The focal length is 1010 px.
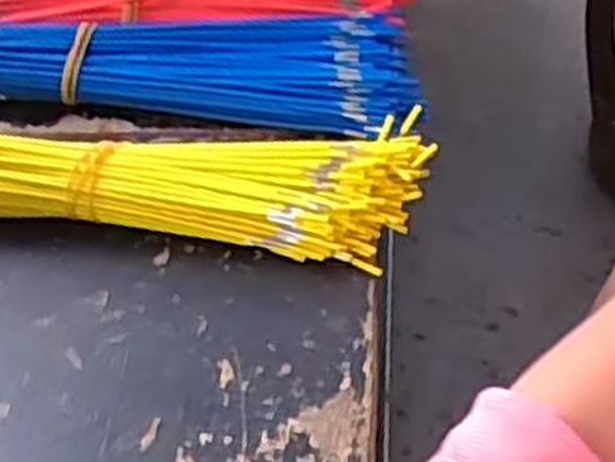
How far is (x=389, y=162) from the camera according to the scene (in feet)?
1.435

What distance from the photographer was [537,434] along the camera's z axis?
24.4cm

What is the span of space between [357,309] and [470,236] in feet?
2.575

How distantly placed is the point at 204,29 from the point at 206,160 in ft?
0.335

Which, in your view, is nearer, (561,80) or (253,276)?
(253,276)

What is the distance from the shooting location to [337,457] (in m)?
0.355

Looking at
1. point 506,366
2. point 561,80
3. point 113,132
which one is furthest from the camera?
point 561,80

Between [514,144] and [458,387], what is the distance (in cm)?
38.3

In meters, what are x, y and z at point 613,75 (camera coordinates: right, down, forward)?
(0.356, -0.181, 1.172)

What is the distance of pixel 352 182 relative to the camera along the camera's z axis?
0.426 metres

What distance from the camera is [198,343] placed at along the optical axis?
0.399 meters

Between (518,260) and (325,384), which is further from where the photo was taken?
(518,260)

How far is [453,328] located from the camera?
1.090m

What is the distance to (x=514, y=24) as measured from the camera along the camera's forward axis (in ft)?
4.853

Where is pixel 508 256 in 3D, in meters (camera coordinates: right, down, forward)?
(0.230, 0.029, 1.149)

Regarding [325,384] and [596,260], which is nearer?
[325,384]

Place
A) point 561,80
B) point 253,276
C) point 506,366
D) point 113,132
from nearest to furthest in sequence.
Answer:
point 253,276 → point 113,132 → point 506,366 → point 561,80

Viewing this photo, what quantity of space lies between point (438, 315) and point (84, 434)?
75.9 centimetres

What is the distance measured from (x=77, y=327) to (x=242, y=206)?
0.271 ft

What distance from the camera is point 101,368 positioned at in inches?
15.58

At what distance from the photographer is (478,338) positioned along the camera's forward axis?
1082 mm

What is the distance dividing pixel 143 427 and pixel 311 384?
2.52 inches

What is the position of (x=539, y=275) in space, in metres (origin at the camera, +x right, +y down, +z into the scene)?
(0.262, 0.050, 1.132)
